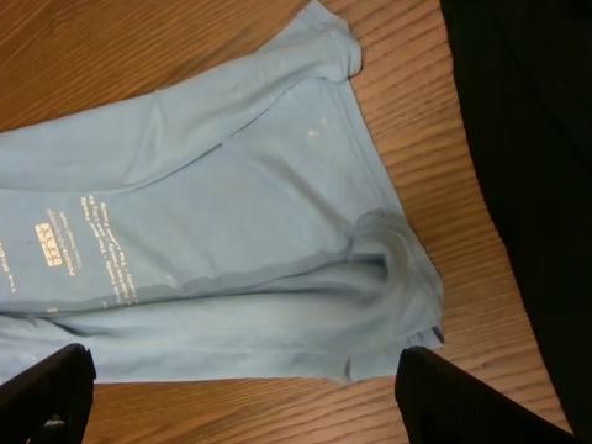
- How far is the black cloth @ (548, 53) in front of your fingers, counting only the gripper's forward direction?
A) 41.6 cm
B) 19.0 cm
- B
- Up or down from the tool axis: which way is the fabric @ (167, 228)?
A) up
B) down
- B
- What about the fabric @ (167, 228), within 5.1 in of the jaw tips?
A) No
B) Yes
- A
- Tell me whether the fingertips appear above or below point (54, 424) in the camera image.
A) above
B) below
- A
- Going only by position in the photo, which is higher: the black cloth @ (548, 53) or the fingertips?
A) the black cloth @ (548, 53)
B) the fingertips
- A
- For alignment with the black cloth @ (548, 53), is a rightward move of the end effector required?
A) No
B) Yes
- B
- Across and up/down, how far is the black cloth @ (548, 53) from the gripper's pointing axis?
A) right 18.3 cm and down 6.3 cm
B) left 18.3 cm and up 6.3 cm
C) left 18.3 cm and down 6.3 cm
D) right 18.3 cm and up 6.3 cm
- D
